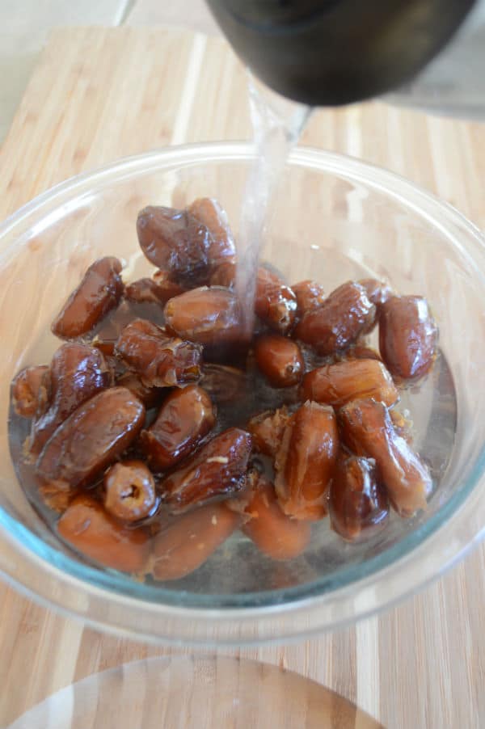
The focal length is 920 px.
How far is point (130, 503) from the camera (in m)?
0.293
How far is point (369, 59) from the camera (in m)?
0.235
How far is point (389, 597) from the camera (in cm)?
28.2
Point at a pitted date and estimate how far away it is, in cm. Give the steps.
Location: (307, 461)
Edges: (298, 518), (316, 402)
Size in pixels = sqrt((316 - 298)**2 + (518 - 402)**2) = 117 px
Real size ~ 3.9 cm
Distance from the camera = focal length * real size / size in pixels = 920 * 3.9 / 117 = 30.7 cm
